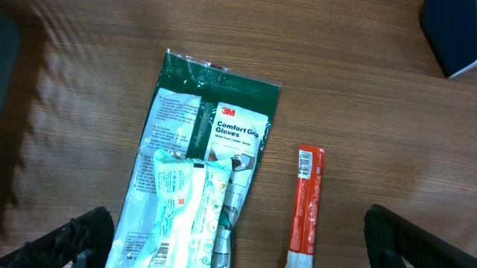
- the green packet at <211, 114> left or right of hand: Left
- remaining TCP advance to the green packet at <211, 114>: 18.3 cm
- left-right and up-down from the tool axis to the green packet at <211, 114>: Left: 3.1 cm, down: 2.7 cm
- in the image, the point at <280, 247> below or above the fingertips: Below
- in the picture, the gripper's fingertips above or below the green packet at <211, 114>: Below
